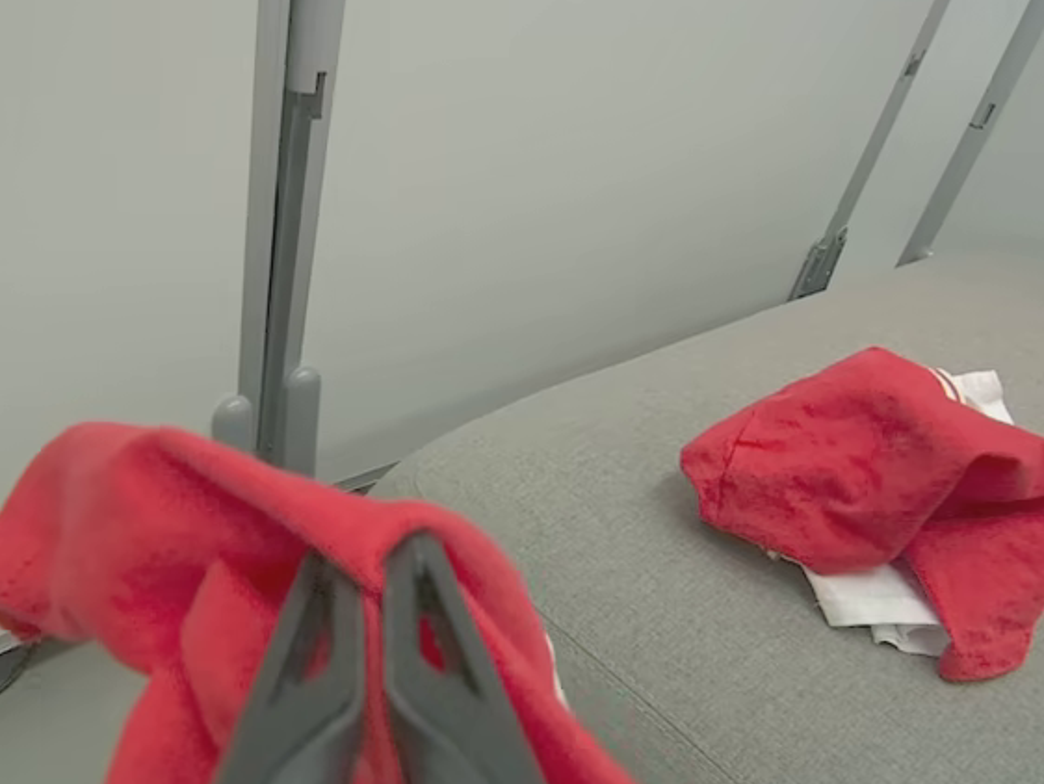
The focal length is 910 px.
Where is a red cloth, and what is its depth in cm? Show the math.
Location: (855, 472)
Endpoints: (842, 572), (955, 399)
Size in pixels = sqrt((955 - 842)^2 + (572 - 399)^2) = 207 px
Real size: about 10.2 cm
Distance = focal length * real size / size in pixels = 910 * 10.2 / 207 = 44.8 cm
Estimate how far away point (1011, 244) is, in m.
1.234
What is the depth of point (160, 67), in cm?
57.7
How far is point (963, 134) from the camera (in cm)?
125.2
